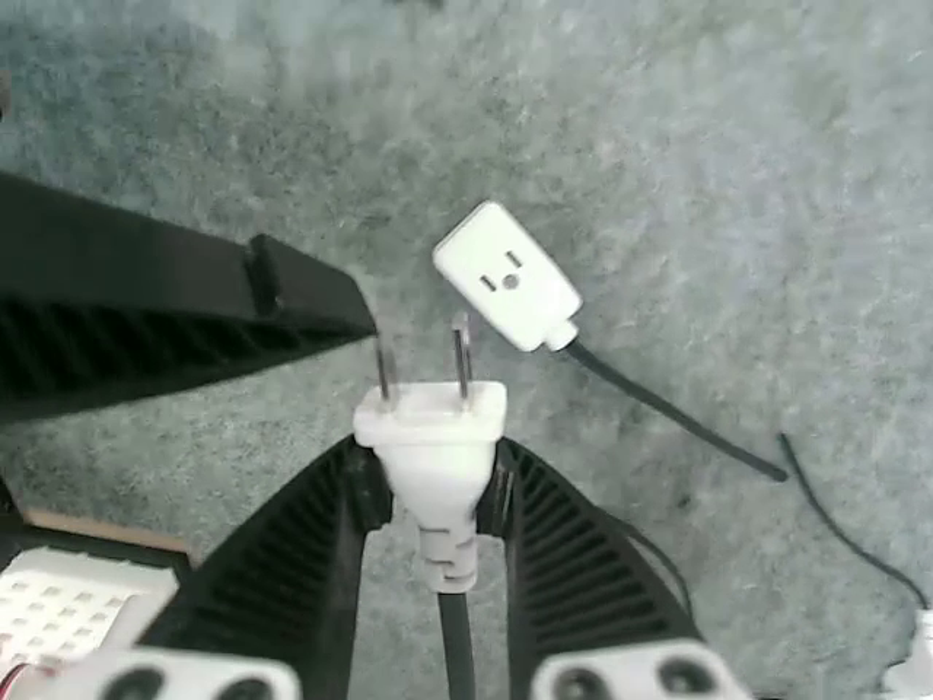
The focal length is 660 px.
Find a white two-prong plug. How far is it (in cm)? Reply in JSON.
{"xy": [432, 433], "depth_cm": 10.7}
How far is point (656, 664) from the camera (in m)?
0.071
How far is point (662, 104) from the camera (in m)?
0.238
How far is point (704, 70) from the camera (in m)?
0.238
